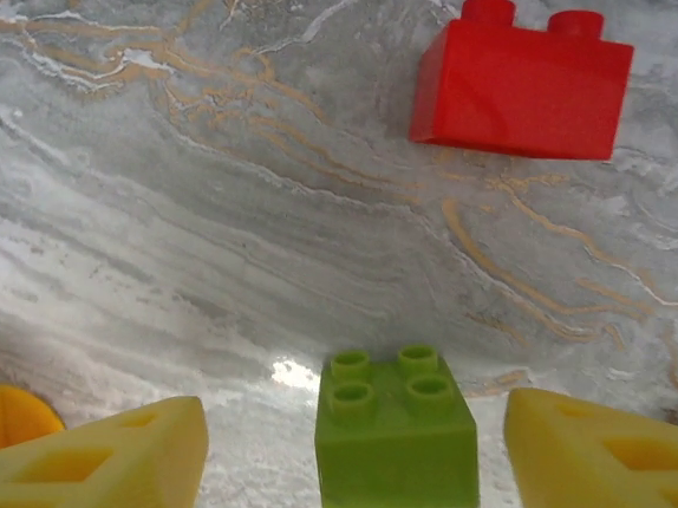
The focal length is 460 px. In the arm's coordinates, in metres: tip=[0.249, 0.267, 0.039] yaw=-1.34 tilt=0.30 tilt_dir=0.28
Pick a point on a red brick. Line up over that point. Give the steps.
Red brick: at (520, 84)
Where the gripper would land: (355, 413)
Error right in the image ≈ 0.028 m
Error up in the image ≈ 0.063 m
Image right, in the arm's axes = (cos(yaw), sin(yaw)) = (cos(-1.34), sin(-1.34)) = (0.229, -0.973)
Image up, in the arm's axes = (-sin(yaw), cos(yaw)) = (0.973, 0.229)
Move = error right * image right + error up * image up = 0.028 * (0.229, -0.973) + 0.063 * (0.973, 0.229) = (0.068, -0.013) m
Goal = tip + move = (0.249, 0.267) + (0.068, -0.013) = (0.317, 0.254) m
Distance to move = sqrt(0.068^2 + (-0.013)^2) = 0.069 m
Lined up already (within 0.02 m)? 0.069 >= 0.02, so no
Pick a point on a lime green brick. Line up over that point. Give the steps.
Lime green brick: at (396, 444)
Where the gripper would land: (355, 413)
Error right in the image ≈ 0.008 m
Error up in the image ≈ -0.003 m
Image right, in the arm's axes = (cos(yaw), sin(yaw)) = (cos(-1.34), sin(-1.34)) = (0.229, -0.973)
Image up, in the arm's axes = (-sin(yaw), cos(yaw)) = (0.973, 0.229)
Move = error right * image right + error up * image up = 0.008 * (0.229, -0.973) + (-0.003) * (0.973, 0.229) = (-0.001, -0.008) m
Goal = tip + move = (0.249, 0.267) + (-0.001, -0.008) = (0.248, 0.259) m
Distance to move = sqrt((-0.001)^2 + (-0.008)^2) = 0.008 m
Lined up already (within 0.02 m)? 0.008 < 0.02, so yes
